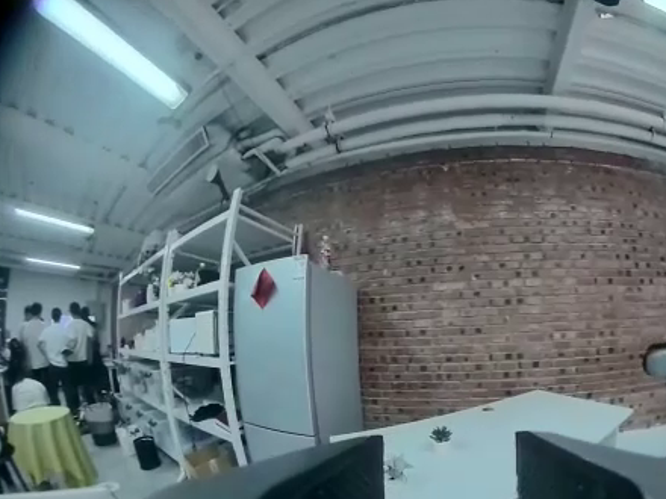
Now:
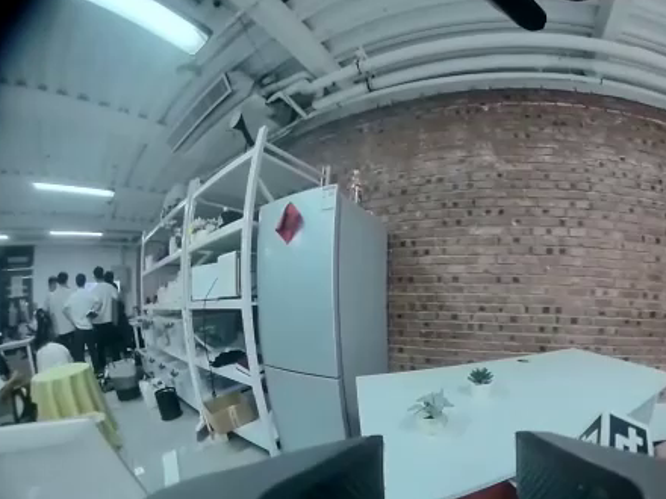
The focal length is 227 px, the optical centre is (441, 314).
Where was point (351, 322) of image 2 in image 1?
[325, 381]
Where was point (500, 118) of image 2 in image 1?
[458, 178]
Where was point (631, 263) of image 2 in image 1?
[586, 305]
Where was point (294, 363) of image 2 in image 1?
[271, 421]
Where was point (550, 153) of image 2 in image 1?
[504, 209]
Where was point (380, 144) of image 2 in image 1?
[349, 203]
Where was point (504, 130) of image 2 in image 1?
[462, 190]
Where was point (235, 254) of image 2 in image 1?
[212, 313]
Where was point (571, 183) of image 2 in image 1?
[525, 236]
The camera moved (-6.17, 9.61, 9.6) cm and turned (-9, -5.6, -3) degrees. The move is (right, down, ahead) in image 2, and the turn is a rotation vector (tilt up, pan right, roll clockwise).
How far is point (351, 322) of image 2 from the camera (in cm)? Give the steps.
Match in image 1: (325, 381)
Lens distortion: too large to triangulate
Estimated depth ≈ 100.4 cm
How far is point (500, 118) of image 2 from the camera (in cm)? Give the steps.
Match in image 1: (458, 178)
Lens distortion: too large to triangulate
Estimated depth ≈ 113.8 cm
